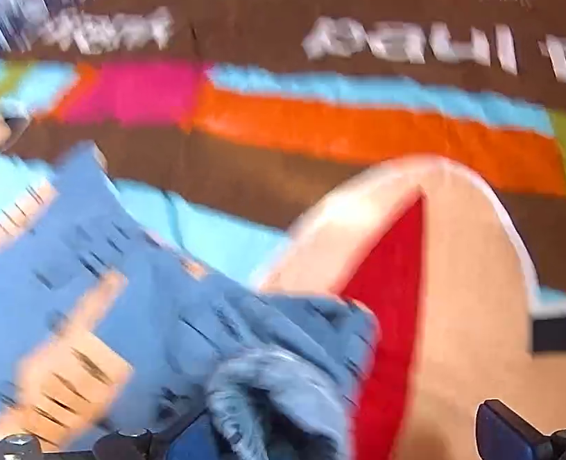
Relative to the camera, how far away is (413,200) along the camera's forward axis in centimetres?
26.3

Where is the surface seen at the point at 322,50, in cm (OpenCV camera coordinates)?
(2.9, -15.0, 41.5)

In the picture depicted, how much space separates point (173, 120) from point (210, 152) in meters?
0.062

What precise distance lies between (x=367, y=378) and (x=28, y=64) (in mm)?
555

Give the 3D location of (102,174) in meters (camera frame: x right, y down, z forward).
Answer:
(-0.106, -0.034, 0.289)

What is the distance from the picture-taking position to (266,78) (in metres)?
0.394

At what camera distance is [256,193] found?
295 mm

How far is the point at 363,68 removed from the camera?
378 millimetres

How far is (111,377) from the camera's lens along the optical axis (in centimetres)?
19.1

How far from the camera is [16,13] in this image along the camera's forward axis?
0.958 m

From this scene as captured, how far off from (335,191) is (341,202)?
10mm

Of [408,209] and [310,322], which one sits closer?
[310,322]

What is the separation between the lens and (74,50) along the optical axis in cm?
54.7

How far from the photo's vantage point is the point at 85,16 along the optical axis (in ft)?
2.007

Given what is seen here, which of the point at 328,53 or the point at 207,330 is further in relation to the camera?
the point at 328,53

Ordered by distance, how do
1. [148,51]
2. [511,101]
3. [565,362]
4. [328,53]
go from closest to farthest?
[565,362] → [511,101] → [328,53] → [148,51]

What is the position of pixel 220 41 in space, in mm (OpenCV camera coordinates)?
(-63, -179, 470)

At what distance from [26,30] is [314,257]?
1054mm

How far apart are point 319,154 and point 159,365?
168mm

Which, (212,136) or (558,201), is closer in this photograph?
(558,201)

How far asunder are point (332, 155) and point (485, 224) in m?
0.104

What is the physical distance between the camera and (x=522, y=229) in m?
0.232

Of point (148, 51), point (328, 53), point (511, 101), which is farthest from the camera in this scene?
point (148, 51)
